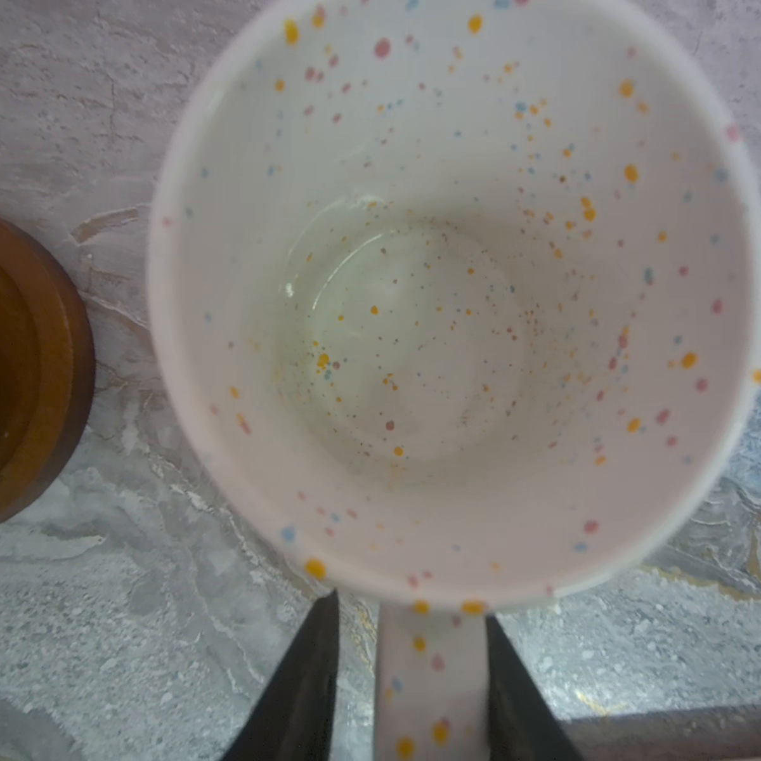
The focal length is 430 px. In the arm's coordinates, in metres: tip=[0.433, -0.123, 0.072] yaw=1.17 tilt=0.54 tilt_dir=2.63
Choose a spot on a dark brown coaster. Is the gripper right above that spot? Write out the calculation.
Dark brown coaster: at (47, 370)
Where the gripper would land: (397, 620)
Offset right in the picture ≈ -0.111 m
Offset up in the picture ≈ 0.055 m
Picture right, in the arm's axes = (cos(yaw), sin(yaw)) = (cos(1.17), sin(1.17)) = (0.390, 0.921)
Picture up, in the arm's axes = (-sin(yaw), cos(yaw)) = (-0.921, 0.390)
Move = offset right · picture right + offset up · picture up = -0.111 · (0.390, 0.921) + 0.055 · (-0.921, 0.390) = (-0.094, -0.081) m
Target = tip + move = (0.433, -0.123) + (-0.094, -0.081) = (0.339, -0.204) m
Distance to move = √((-0.094)² + (-0.081)²) = 0.124 m
Lined up (within 0.02 m)? 0.124 ≥ 0.02, so no
